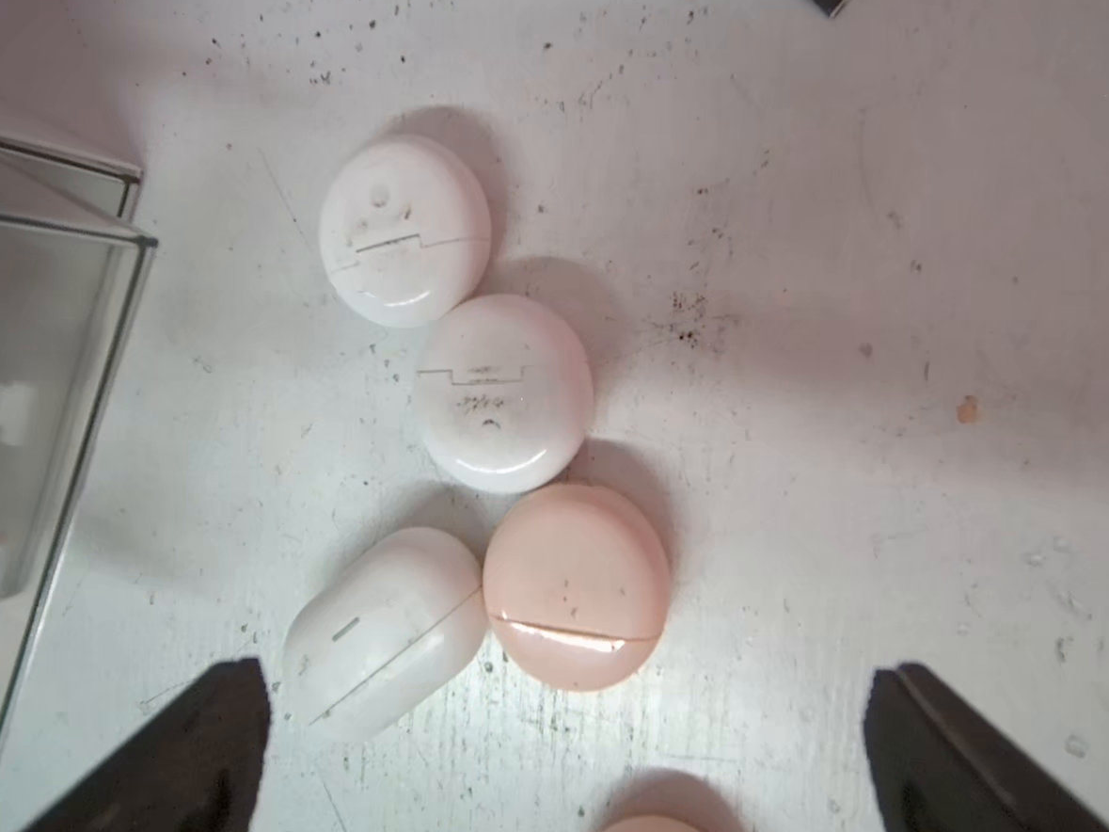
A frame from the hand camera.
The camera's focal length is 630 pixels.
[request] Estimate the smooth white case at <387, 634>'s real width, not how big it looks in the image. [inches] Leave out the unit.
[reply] 1.5
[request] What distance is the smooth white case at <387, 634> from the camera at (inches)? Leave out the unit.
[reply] 6.6
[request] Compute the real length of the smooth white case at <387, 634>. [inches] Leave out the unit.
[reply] 2.6
